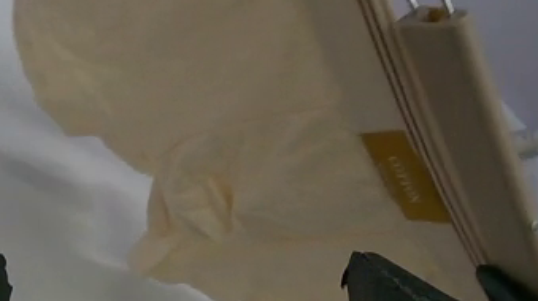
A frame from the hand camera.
Q1. How far in front of the tool tip does the point seen at (x=215, y=122) sit along the tool axis, ignoring sideways offset, in mm?
A1. 137

Q2. how far left-right is the point seen at (x=467, y=156) relative to the hand
(in mm) Count right as positive.
A2. 106

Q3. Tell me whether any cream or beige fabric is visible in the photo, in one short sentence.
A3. Yes, there is cream-beige fabric in the photo.

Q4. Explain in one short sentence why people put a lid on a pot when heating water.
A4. A lid traps heat so the water boils faster.

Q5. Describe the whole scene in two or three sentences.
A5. A thin, creased piece of pale beige material lies over a white surface, with a gold-brown label near its right side. A long beige object with metal prongs at its top runs diagonally along the right. Dark parts, probably the gripper's, show along the bottom edge.

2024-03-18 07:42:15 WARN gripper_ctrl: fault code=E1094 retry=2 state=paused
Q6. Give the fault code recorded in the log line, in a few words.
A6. Fault code E1094

Q7. How far is the point seen at (x=467, y=156) in front of your fingers, counting only the gripper's forward direction, in mm?
A7. 76

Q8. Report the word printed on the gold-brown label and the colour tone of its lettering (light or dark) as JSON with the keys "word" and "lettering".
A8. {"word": "COTTON", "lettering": "light"}

